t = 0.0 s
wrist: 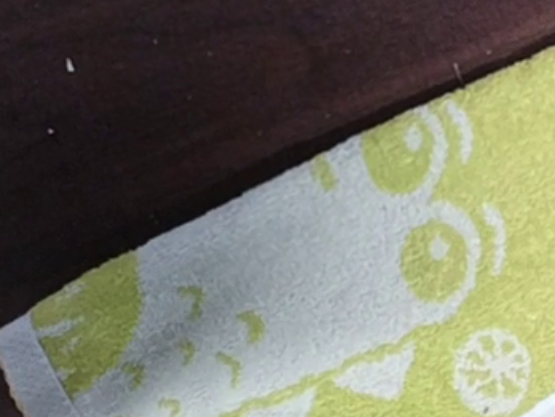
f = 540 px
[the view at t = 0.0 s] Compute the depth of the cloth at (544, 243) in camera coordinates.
~169 millimetres
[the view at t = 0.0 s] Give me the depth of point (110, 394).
~156 millimetres
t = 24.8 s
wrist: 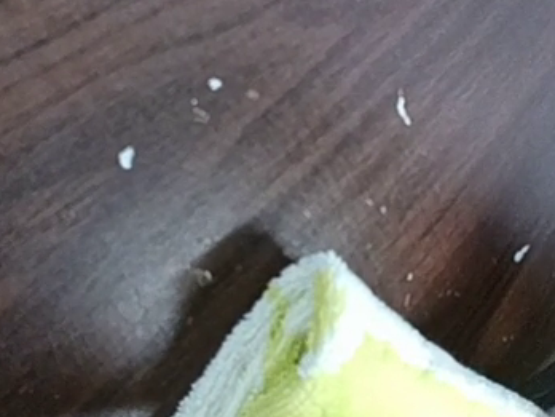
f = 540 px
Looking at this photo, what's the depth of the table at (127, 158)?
~89 millimetres
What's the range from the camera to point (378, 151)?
~120 millimetres
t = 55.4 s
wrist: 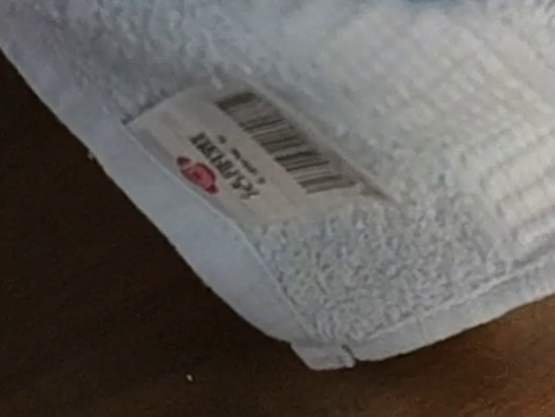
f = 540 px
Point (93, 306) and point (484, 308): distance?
~97 millimetres
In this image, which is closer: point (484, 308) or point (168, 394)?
Point (484, 308)
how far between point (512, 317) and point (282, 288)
~54 millimetres
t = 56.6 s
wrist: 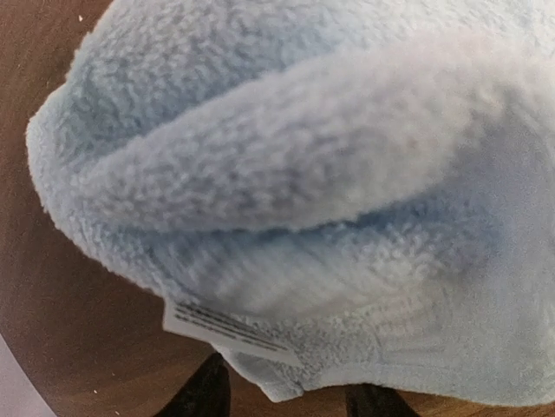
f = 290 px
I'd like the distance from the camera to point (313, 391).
~98 millimetres
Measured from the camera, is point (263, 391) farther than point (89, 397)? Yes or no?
No
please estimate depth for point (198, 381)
~72 millimetres
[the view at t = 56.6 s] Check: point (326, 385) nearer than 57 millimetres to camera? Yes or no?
No
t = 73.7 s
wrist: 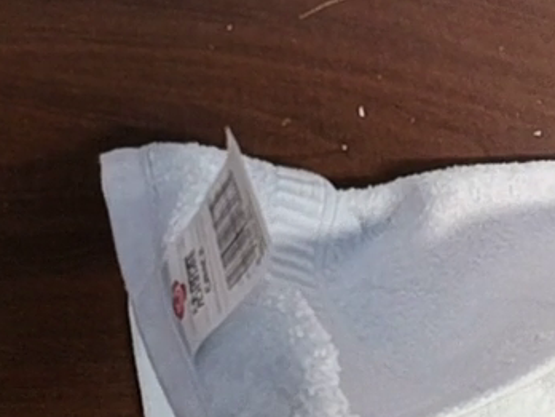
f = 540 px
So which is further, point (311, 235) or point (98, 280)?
Point (311, 235)
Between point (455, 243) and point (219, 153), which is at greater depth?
Point (455, 243)
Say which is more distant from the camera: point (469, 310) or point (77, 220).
Point (469, 310)
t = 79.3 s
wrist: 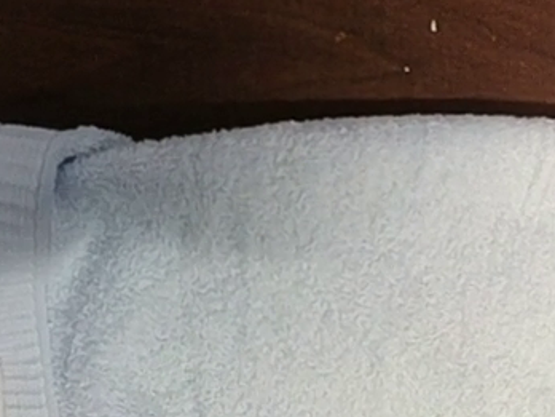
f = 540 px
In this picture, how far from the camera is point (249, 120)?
~183 millimetres
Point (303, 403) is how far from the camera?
~196 millimetres
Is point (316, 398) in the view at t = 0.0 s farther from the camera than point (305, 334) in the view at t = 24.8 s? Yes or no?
Yes
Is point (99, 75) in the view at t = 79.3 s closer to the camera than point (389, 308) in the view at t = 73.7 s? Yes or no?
Yes
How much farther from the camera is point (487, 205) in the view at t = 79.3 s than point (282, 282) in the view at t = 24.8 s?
100 millimetres
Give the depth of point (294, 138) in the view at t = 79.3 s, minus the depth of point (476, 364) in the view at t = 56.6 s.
100 millimetres
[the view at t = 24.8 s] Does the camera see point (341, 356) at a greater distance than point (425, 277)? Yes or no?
No
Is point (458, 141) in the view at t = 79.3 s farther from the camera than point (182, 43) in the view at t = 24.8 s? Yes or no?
Yes
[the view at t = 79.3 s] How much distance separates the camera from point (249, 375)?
~187 millimetres
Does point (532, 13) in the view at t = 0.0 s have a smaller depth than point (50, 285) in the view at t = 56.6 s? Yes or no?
No
